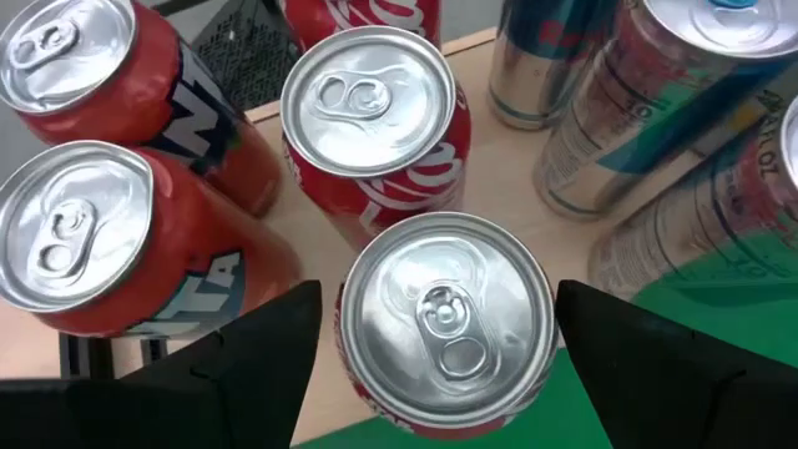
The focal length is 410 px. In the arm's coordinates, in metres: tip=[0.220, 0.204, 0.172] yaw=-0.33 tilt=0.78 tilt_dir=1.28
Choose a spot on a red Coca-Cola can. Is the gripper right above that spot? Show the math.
Red Coca-Cola can: at (445, 317)
Where the gripper would land: (439, 299)
Gap right in the image ≈ 0.001 m
Gap up in the image ≈ -0.008 m
Image right, in the arm's axes = (cos(yaw), sin(yaw)) = (cos(-0.33), sin(-0.33)) = (0.946, -0.324)
Image up, in the arm's axes = (-sin(yaw), cos(yaw)) = (0.324, 0.946)
Move = gap right * image right + gap up * image up = 0.001 * (0.946, -0.324) + (-0.008) * (0.324, 0.946) = (-0.002, -0.008) m
Goal = tip + move = (0.220, 0.204) + (-0.002, -0.008) = (0.218, 0.196) m
Distance to move = sqrt((-0.002)^2 + (-0.008)^2) = 0.008 m
Lined up (within 0.02 m)? 0.008 < 0.02, so yes
